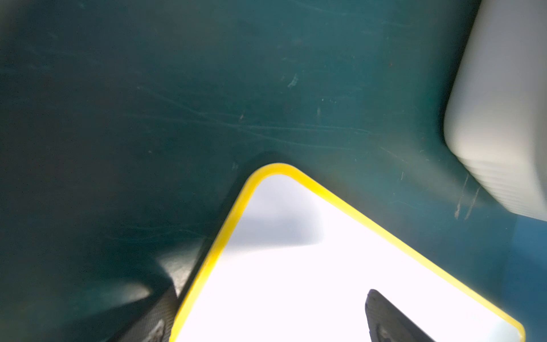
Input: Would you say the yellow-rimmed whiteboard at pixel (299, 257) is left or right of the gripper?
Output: Right.
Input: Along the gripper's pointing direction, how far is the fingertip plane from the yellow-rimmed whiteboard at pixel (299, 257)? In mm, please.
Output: 26 mm.
